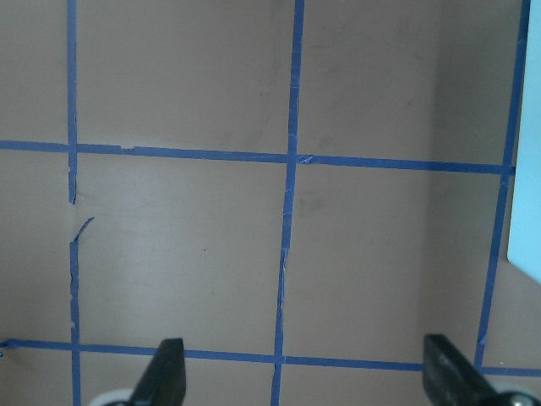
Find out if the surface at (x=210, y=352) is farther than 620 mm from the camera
No
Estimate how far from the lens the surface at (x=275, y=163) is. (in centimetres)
Approximately 43.6 cm
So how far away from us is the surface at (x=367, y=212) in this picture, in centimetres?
Approximately 44.3 cm
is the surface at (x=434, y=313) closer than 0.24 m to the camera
No
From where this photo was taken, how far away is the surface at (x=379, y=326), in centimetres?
Approximately 46.3 cm
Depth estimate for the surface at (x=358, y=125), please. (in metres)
Approximately 0.428 m
